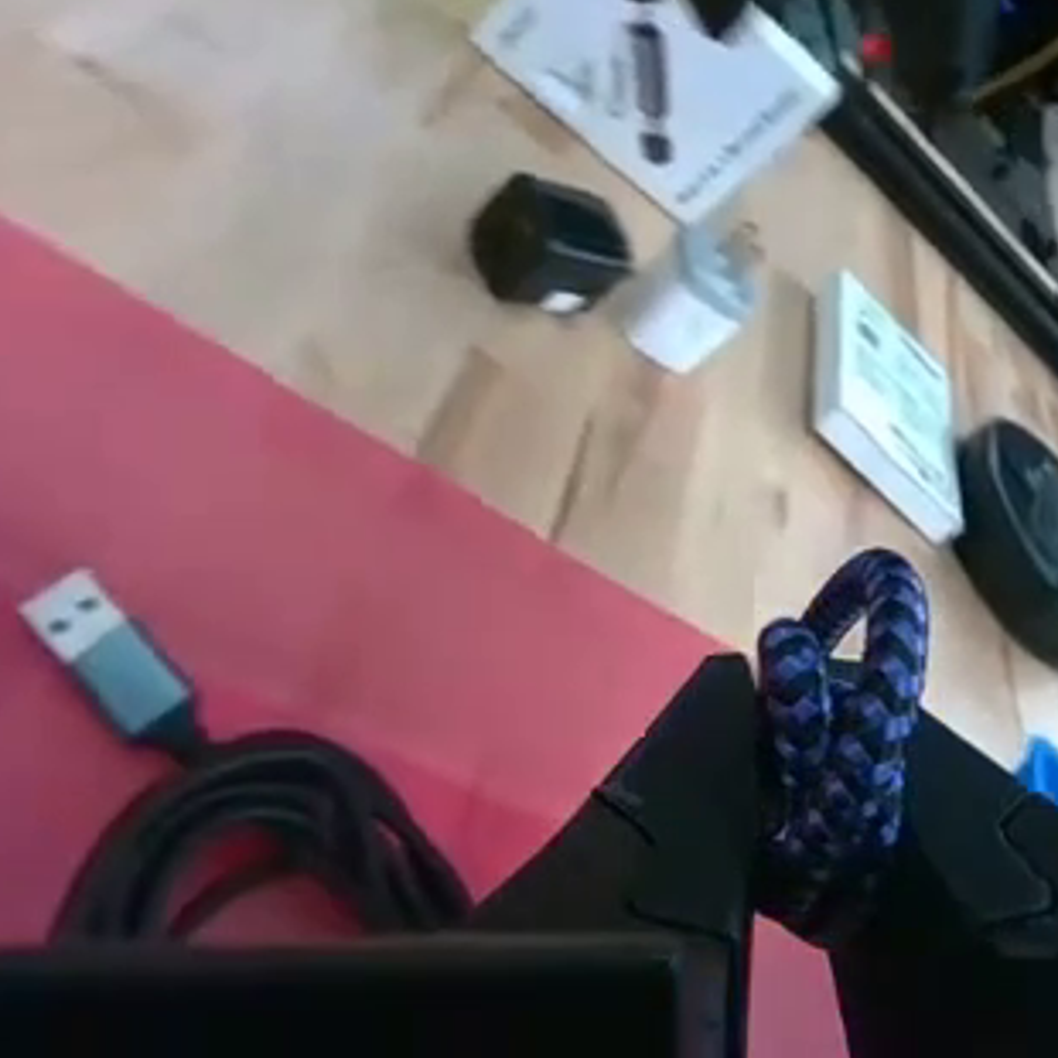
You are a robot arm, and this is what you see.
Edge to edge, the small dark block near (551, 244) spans 5.1 cm.
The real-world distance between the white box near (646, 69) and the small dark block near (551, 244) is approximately 12.8 cm.
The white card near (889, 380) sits 49.7 cm from the camera.
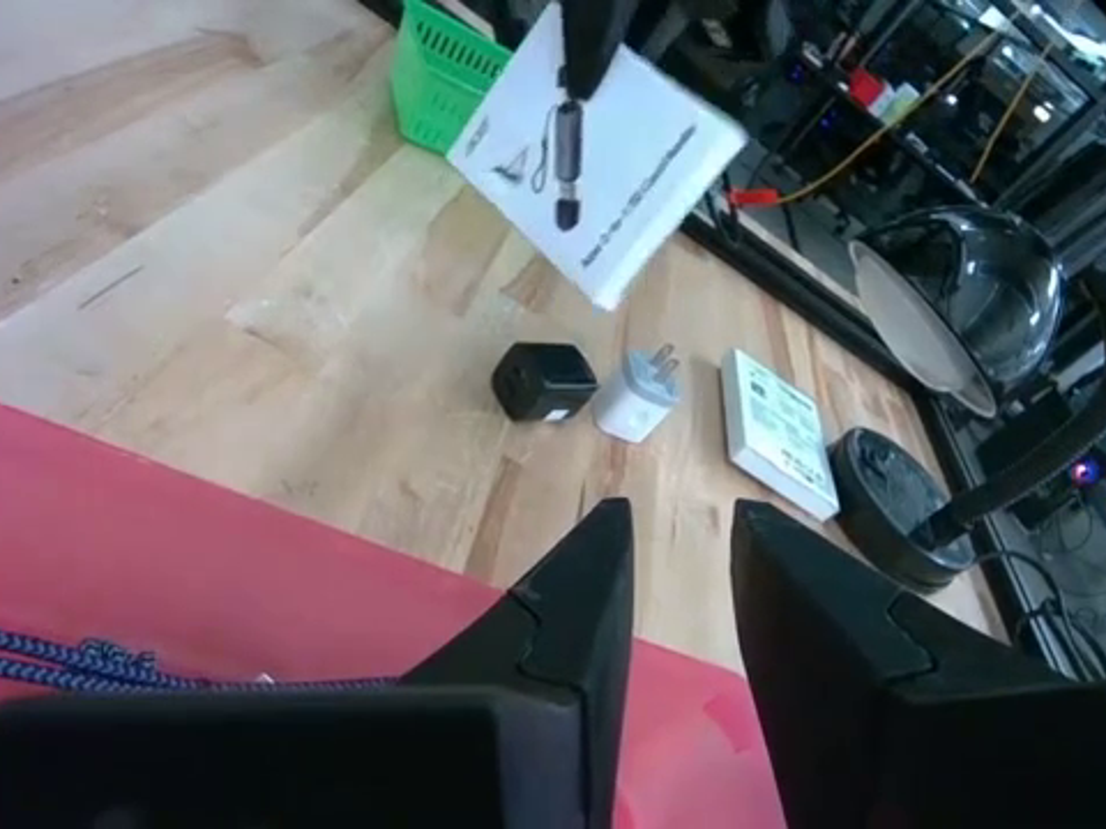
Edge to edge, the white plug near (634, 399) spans 3.6 cm.
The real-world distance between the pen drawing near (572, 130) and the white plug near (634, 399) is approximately 14.6 cm.
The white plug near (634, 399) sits 40.3 cm from the camera.
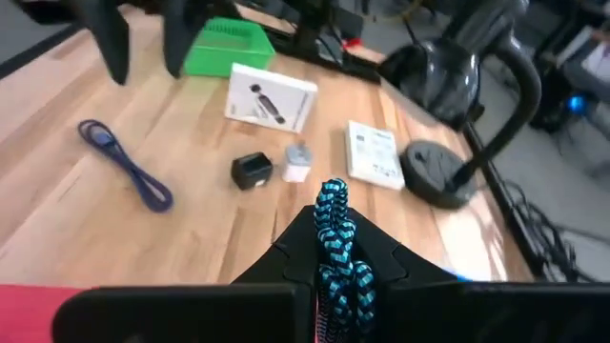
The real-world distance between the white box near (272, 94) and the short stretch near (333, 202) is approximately 35.4 cm.
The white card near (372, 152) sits 47.1 cm from the camera.
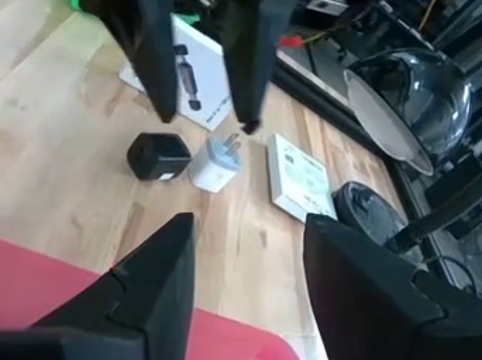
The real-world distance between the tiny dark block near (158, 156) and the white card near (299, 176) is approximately 20.3 cm.
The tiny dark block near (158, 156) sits 36.3 cm from the camera.
